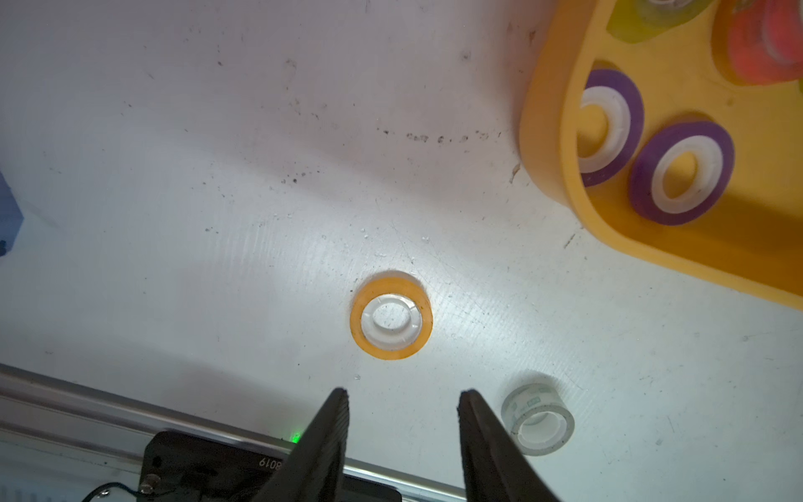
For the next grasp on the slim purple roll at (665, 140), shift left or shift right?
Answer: Right.
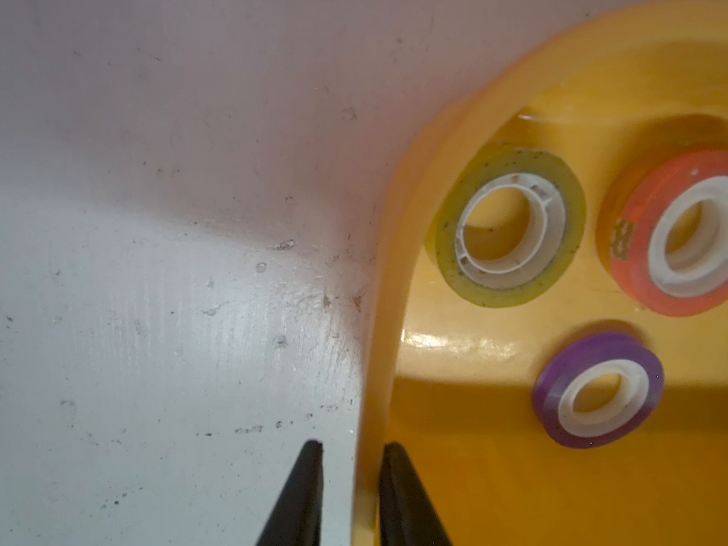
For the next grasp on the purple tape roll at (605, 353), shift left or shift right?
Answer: Right.
